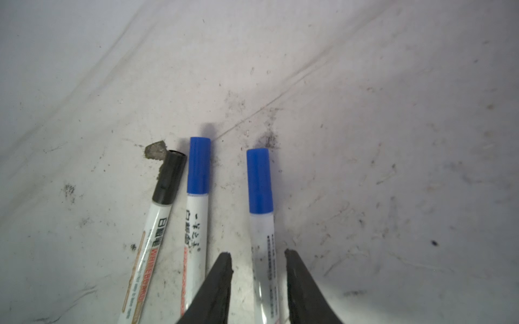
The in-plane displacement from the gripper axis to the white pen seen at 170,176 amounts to 6 centimetres to the left and 2 centimetres up.
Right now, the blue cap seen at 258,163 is 5 centimetres from the gripper tips.
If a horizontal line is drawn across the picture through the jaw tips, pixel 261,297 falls below it.
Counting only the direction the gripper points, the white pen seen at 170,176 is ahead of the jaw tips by 4 centimetres.
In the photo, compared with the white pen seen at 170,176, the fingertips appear lower.
